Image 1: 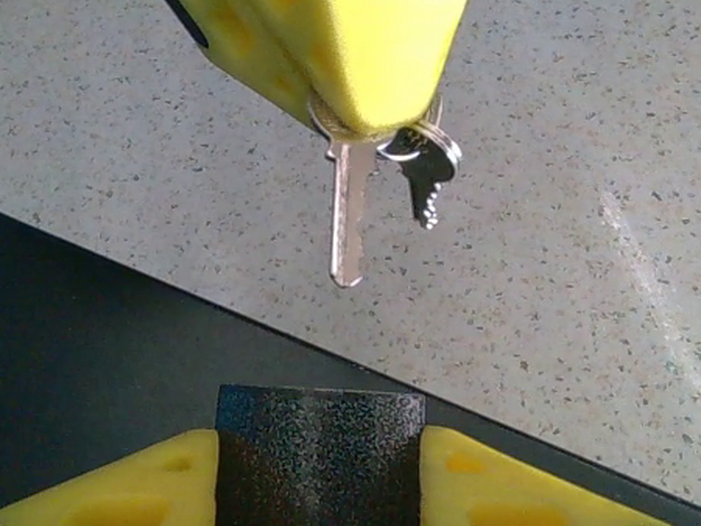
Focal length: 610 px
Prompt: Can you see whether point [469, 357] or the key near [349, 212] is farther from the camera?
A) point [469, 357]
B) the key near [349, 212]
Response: A

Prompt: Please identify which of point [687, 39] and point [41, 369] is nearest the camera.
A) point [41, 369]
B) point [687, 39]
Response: A

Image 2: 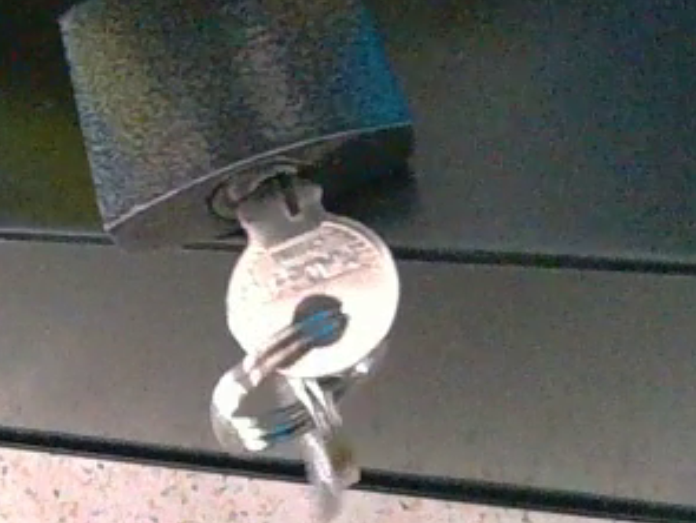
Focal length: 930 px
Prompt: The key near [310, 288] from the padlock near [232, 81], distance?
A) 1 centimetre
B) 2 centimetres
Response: B

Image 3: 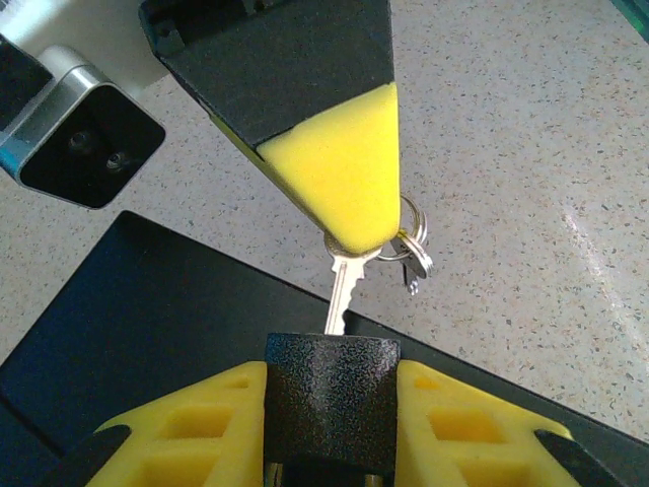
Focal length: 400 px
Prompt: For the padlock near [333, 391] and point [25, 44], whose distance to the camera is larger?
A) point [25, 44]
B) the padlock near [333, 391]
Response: A

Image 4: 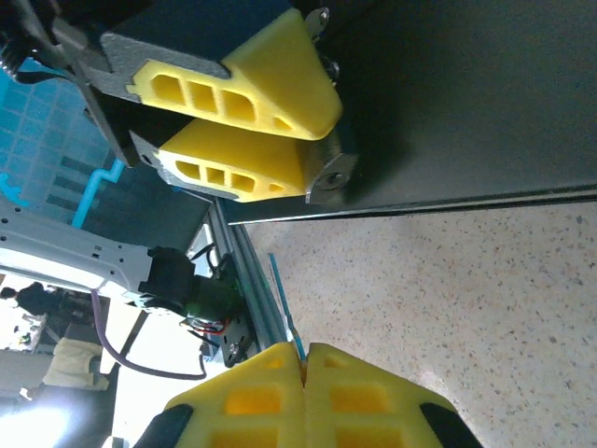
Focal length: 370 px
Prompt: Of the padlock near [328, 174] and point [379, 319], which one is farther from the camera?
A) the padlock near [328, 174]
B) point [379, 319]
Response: B

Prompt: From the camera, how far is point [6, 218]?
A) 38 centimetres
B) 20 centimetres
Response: A

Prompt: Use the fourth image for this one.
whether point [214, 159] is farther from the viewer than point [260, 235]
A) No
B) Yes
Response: A

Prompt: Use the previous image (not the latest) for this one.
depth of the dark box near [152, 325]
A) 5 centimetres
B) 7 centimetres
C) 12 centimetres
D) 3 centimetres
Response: C

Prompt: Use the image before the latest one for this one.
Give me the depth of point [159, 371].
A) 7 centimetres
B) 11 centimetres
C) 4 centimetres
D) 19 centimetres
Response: B

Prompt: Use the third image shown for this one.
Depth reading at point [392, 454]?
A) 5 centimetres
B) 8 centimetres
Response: B

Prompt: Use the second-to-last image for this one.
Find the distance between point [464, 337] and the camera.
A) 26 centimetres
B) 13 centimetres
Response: A

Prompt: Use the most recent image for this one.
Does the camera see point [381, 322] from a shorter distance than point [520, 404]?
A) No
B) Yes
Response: A

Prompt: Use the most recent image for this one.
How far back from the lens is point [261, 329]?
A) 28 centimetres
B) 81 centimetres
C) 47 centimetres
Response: C

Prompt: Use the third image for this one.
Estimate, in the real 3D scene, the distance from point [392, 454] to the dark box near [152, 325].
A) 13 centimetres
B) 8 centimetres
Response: B

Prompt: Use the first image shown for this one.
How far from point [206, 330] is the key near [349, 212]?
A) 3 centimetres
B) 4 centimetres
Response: B

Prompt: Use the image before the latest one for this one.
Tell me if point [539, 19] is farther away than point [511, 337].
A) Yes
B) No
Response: A

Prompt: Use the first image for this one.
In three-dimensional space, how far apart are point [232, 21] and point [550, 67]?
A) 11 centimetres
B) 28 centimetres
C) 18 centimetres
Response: B

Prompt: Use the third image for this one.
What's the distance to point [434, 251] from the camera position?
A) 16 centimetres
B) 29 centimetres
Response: B

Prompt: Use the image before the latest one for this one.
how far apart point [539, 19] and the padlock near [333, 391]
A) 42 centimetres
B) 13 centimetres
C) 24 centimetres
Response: A

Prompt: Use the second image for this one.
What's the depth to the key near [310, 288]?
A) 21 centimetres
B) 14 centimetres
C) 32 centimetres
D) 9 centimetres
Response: D

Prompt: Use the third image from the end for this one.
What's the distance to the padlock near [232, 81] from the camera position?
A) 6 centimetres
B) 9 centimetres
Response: B

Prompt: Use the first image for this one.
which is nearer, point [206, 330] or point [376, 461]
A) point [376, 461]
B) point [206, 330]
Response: A

